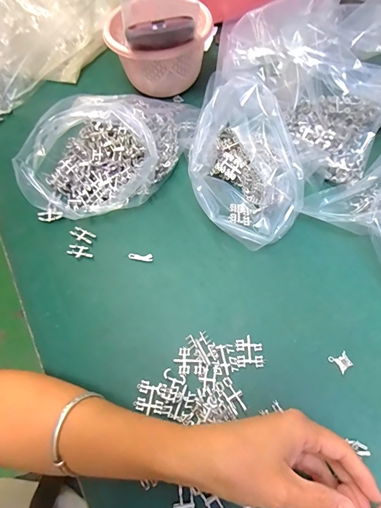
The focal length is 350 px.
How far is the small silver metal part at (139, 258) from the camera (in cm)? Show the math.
Opposite edges: (128, 257), (153, 258)
Actual size ~ 2.8 cm
Size in the image = sqrt((153 - 128)**2 + (258 - 257)**2) = 25 px
Depth = focal length * actual size / size in the image = 350 * 2.8 / 25 = 39.2 cm
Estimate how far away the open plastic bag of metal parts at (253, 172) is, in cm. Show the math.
Opposite edges: (211, 75), (276, 241)
Actual size ~ 19.6 cm
Size in the image = sqrt((276 - 211)**2 + (241 - 75)**2) = 178 px
Depth = focal length * actual size / size in the image = 350 * 19.6 / 178 = 38.5 cm
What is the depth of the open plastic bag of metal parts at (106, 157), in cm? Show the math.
Opposite edges: (14, 157), (180, 157)
Actual size ~ 20.8 cm
Size in the image = 180 - 14 = 166 px
Depth = focal length * actual size / size in the image = 350 * 20.8 / 166 = 43.9 cm
